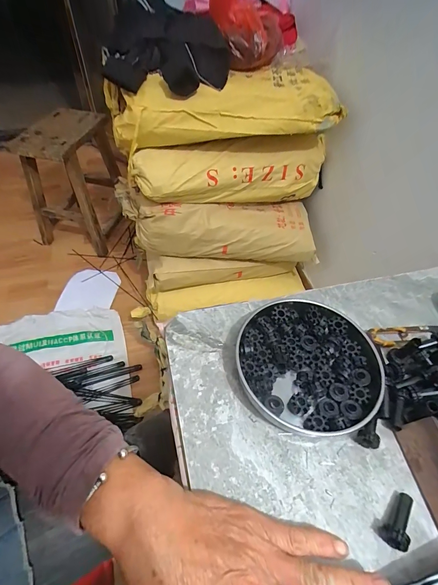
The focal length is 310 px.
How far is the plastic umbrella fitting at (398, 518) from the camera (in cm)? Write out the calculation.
Edge pixels: (412, 499), (389, 545)
True span ≈ 4.0 cm
Span in pixels = √((412 - 389)² + (545 - 499)²) = 51 px
Depth = focal length · true span / span in pixels = 310 · 4.0 / 51 = 24.3 cm
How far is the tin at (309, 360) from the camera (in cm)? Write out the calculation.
Edge pixels: (236, 367), (384, 367)
True span ≈ 14.8 cm
Span in pixels = 384 - 236 = 148 px
Depth = focal length · true span / span in pixels = 310 · 14.8 / 148 = 31.0 cm
